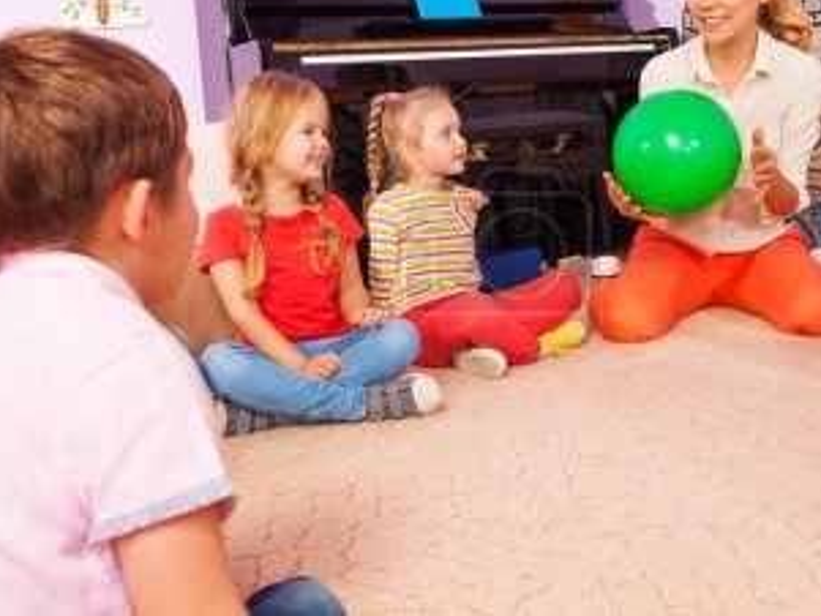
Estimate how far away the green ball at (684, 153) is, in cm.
201.4
